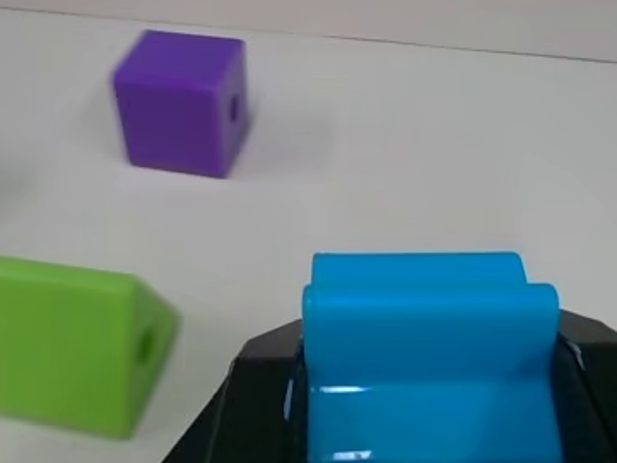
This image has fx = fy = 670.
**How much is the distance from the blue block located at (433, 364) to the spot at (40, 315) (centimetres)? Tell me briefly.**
Around 7.8 cm.

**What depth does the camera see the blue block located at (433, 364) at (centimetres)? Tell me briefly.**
About 7.7 cm.

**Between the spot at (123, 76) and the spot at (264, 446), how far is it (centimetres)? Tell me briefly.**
It's about 14.2 cm.

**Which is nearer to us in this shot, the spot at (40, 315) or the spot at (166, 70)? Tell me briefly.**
Going with the spot at (40, 315).

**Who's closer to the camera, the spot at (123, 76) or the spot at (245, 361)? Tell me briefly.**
The spot at (245, 361) is the nearer one.

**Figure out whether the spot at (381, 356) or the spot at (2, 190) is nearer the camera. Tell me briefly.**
The spot at (381, 356) is nearer the lens.

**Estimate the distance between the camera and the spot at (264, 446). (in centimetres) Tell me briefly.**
Approximately 6.5 cm.

